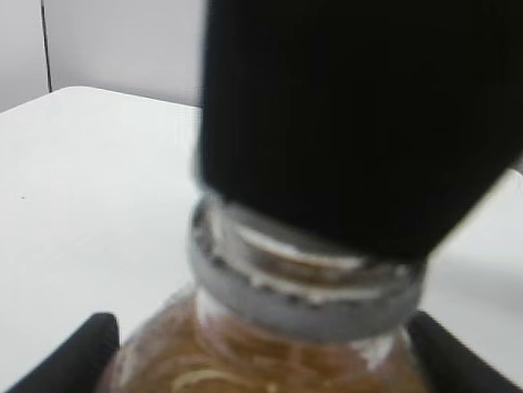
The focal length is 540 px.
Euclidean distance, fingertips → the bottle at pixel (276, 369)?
approx. 42 millimetres

